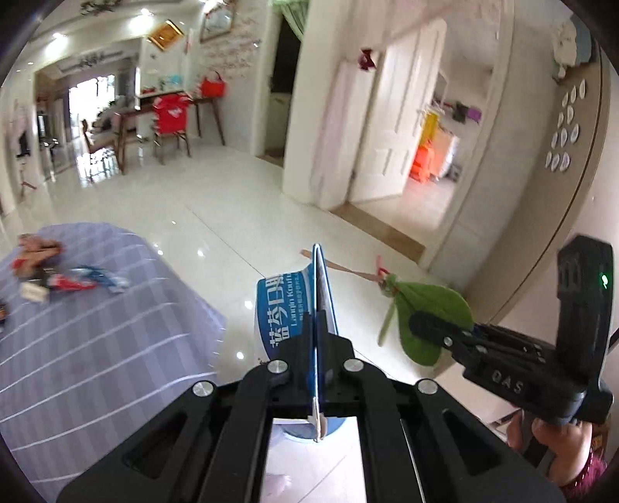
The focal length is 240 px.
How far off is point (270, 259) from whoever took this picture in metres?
The z-distance from the camera to point (270, 259) is 1.33 metres.
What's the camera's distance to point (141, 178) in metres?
Point (141, 178) appears at a camera distance of 1.93 metres.
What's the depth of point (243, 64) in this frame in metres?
In camera coordinates, point (243, 64) has a depth of 2.03 metres.
